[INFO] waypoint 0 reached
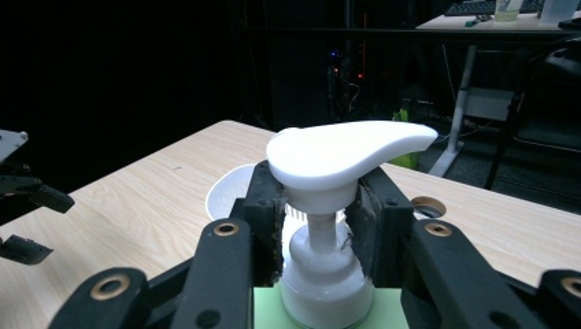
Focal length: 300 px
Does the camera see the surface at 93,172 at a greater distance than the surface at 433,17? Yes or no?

No

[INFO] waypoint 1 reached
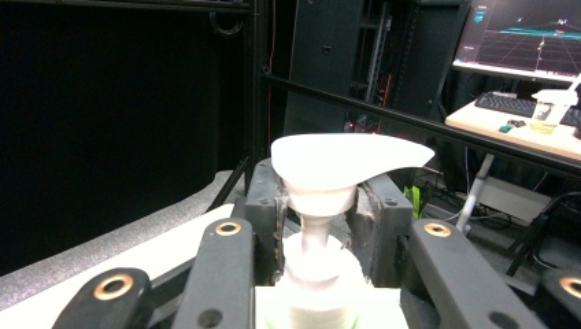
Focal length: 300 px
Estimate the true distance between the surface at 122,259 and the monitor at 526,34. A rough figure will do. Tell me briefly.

About 5 feet.

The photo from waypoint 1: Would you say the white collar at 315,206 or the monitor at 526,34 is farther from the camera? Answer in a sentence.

The monitor is further.

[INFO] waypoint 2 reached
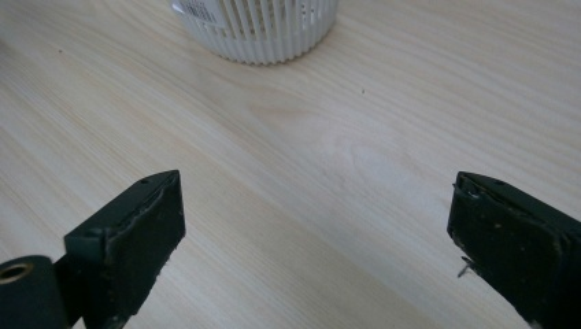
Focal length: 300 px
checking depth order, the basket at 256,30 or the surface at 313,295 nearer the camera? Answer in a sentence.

The surface at 313,295 is closest.

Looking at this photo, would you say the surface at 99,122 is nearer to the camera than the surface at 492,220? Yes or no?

No

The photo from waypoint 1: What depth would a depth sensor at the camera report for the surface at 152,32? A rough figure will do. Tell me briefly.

Approximately 4 feet.

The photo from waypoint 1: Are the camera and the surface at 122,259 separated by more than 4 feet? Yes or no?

No

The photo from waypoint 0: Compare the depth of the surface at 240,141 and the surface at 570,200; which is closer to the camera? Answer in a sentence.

The surface at 240,141 is closer to the camera.

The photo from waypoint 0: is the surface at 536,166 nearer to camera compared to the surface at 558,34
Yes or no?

No

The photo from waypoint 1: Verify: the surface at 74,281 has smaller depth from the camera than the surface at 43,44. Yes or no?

Yes

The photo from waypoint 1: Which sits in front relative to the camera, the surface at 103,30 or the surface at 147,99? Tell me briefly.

The surface at 103,30.

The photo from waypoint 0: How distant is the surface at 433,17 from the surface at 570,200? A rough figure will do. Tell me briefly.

Around 4 feet.

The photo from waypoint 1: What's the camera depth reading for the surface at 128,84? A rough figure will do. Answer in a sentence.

It's 4 feet away.

